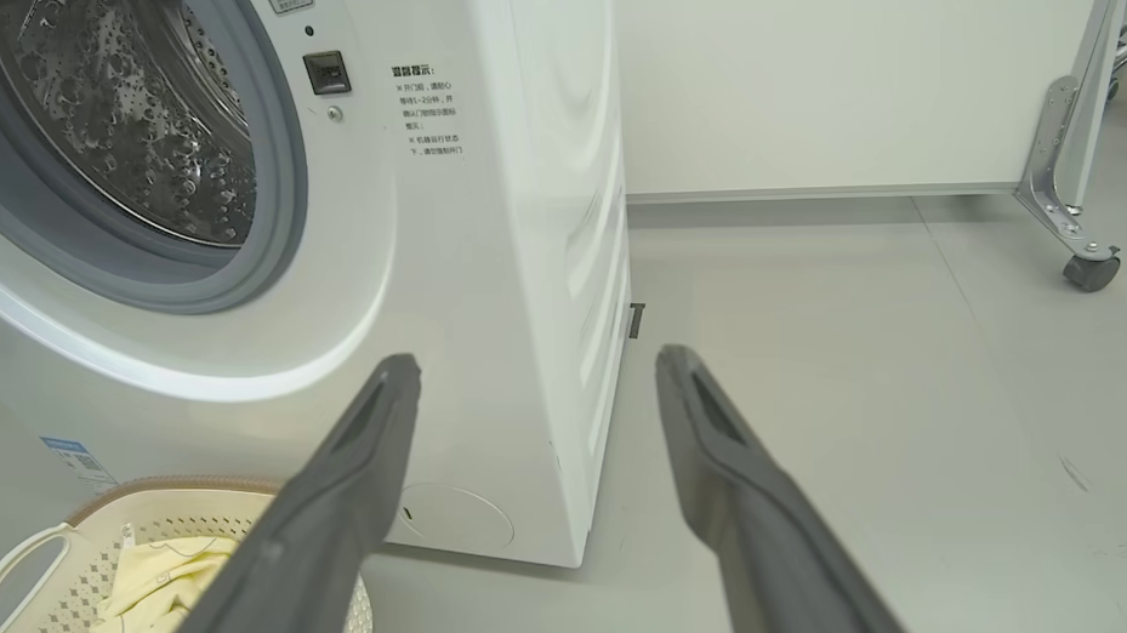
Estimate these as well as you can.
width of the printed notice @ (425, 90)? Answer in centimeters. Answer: Approximately 3.1 cm.
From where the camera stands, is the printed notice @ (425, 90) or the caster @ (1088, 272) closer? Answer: I'd say the printed notice.
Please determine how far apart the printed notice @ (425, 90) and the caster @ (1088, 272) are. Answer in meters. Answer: roughly 0.878 m
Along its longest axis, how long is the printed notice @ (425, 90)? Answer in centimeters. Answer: 4.5 cm end to end.
